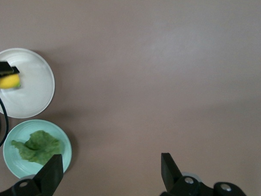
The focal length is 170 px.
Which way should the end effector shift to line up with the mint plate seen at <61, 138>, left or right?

Left

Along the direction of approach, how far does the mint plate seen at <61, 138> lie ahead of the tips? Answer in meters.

0.323m

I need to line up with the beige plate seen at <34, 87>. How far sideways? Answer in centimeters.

Left 25.1cm

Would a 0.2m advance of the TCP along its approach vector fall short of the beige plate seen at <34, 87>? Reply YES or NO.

YES

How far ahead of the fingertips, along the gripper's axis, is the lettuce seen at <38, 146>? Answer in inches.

12.8in

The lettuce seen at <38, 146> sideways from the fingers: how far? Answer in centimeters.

Left 24.2cm

